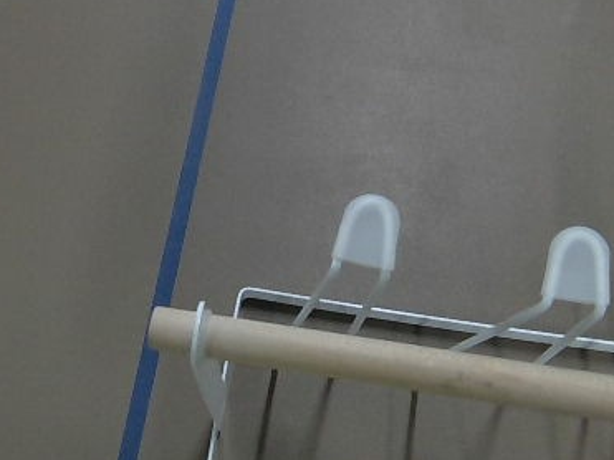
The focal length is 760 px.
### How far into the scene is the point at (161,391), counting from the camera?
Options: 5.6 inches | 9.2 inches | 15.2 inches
15.2 inches

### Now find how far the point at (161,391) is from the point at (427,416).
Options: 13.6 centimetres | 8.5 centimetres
13.6 centimetres

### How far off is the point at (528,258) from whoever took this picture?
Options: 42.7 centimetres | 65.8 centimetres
42.7 centimetres

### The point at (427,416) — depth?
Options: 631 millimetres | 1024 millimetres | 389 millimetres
389 millimetres

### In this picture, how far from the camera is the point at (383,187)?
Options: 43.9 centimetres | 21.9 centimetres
43.9 centimetres

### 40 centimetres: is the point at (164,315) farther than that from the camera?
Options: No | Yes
No

